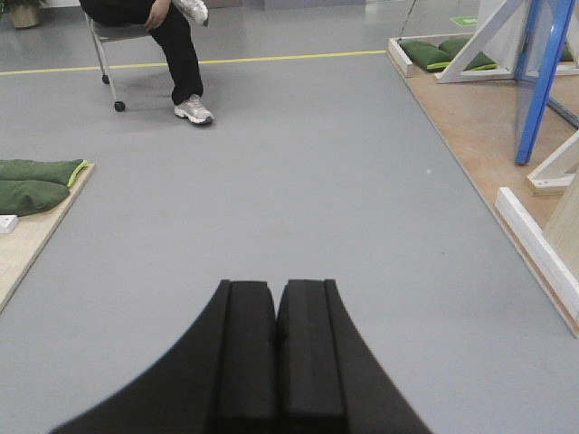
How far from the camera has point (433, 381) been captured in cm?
105.9

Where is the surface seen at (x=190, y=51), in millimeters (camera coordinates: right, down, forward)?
(-455, -749, 2317)

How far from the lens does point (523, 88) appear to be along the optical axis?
2364mm

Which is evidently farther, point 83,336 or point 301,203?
point 301,203

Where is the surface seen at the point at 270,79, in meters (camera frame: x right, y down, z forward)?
(-0.048, -0.736, 2.789)

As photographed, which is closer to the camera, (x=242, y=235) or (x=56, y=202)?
(x=242, y=235)

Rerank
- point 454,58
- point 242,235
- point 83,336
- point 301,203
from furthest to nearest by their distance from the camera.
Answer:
1. point 454,58
2. point 301,203
3. point 242,235
4. point 83,336

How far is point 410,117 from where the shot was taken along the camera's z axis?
87.93 inches

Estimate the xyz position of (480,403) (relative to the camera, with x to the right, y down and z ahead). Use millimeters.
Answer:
(450, 461, 1006)

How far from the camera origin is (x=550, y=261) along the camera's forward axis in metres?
1.24

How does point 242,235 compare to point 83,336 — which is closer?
point 83,336

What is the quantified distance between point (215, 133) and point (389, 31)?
1964 mm

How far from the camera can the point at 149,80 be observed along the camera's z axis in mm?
2905

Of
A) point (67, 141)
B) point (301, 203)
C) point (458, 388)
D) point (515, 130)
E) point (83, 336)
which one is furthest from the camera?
point (67, 141)

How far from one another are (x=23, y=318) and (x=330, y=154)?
1302 mm

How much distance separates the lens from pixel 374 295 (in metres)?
1.29

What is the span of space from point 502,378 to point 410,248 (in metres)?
0.48

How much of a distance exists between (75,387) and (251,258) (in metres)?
0.60

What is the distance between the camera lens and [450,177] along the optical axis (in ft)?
5.80

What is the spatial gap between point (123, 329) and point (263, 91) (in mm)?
1739

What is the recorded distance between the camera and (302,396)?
0.10m

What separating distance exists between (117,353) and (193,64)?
159.5cm

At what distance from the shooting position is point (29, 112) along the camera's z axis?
2.60 metres
